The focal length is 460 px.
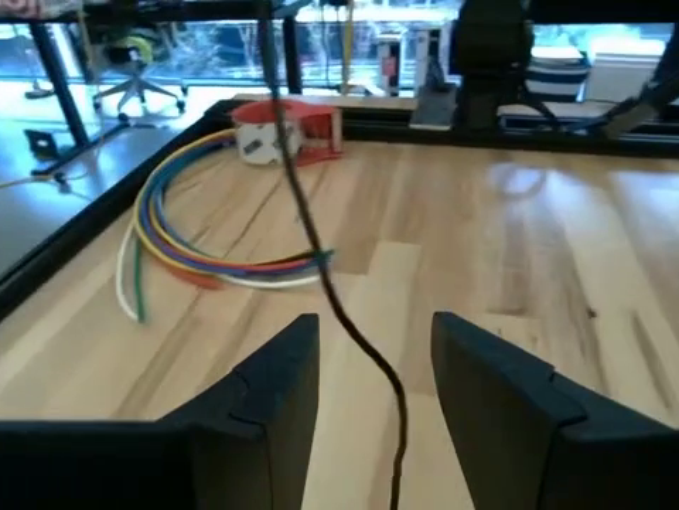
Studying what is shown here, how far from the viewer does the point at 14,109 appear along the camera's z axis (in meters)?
3.267

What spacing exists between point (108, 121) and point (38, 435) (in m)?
3.490

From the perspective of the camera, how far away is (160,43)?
319.3 centimetres

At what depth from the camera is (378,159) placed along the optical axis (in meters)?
0.563

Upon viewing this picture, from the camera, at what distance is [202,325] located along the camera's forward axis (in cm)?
34.1

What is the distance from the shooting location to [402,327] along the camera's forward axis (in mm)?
333

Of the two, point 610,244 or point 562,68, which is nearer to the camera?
point 610,244

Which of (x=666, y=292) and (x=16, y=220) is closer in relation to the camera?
(x=666, y=292)

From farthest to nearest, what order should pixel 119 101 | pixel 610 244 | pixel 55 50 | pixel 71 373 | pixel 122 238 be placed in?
pixel 119 101
pixel 55 50
pixel 122 238
pixel 610 244
pixel 71 373

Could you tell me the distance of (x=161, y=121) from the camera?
3.073 m

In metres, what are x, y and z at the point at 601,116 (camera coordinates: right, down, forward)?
(0.317, -0.167, 0.563)

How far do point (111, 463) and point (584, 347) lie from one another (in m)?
0.337

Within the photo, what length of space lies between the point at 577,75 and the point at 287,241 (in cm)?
275.4

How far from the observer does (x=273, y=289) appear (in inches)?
14.58

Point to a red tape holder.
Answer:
(285,128)

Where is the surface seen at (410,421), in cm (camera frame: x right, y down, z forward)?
(4.2, 9.9, 27.1)

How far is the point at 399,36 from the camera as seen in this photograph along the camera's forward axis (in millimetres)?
3081

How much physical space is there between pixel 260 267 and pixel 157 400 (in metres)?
0.132
